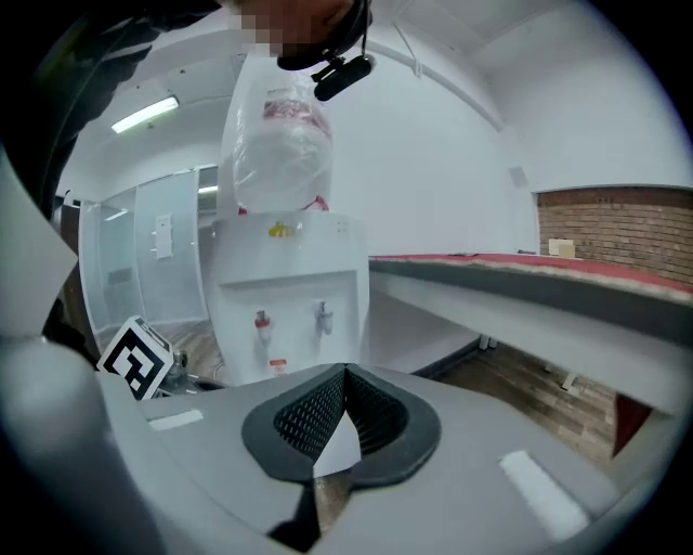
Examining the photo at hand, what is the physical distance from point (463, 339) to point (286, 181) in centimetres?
126.0

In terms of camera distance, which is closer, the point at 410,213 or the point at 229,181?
the point at 229,181

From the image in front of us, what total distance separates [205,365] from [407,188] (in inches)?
74.24

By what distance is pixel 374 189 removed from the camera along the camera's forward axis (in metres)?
0.607

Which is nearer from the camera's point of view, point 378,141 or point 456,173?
point 378,141

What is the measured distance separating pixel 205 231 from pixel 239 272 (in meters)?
0.087

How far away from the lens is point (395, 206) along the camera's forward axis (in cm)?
64.8

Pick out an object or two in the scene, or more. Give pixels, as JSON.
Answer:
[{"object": "clear bottle", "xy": [276, 142]}]

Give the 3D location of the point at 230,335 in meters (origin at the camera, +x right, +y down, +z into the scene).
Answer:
(-0.213, 0.102, 0.255)

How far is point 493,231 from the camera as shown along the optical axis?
0.941 m

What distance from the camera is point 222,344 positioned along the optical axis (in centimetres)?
25.2

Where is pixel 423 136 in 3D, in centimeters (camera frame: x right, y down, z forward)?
(40.9, -76.3, 65.9)

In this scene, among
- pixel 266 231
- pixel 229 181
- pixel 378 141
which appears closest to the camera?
pixel 266 231

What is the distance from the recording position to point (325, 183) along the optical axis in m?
0.317

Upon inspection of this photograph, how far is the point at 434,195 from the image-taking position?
714 mm

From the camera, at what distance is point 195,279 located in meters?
1.909

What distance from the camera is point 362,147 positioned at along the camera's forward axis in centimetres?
56.8

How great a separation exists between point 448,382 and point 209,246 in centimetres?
118.8
